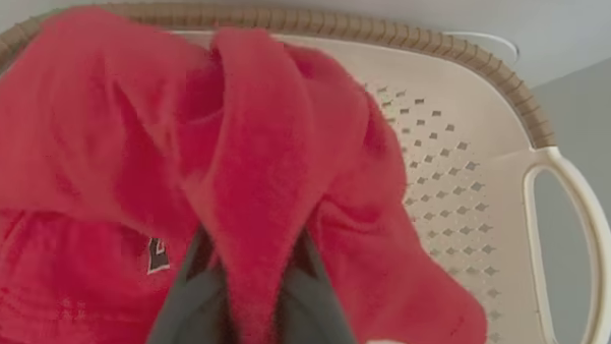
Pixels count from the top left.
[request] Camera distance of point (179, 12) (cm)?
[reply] 21.5 cm
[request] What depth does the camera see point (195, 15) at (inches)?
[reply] 8.6 in
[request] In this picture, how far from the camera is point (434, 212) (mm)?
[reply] 298 mm
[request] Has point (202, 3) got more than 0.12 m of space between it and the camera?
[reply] yes
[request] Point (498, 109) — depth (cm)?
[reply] 26.2 cm
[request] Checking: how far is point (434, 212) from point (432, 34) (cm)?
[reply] 10.2 cm
